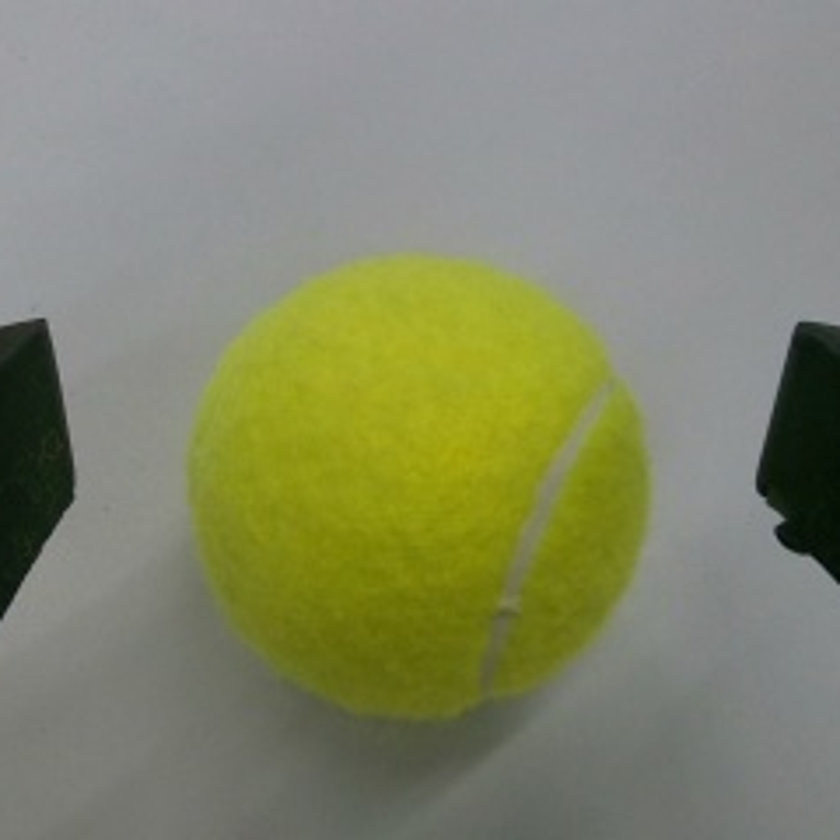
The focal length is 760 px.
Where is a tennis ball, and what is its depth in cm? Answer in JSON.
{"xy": [414, 460], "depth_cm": 8.3}
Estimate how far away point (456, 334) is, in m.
0.089
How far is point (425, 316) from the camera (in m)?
0.090
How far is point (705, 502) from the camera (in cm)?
14.8
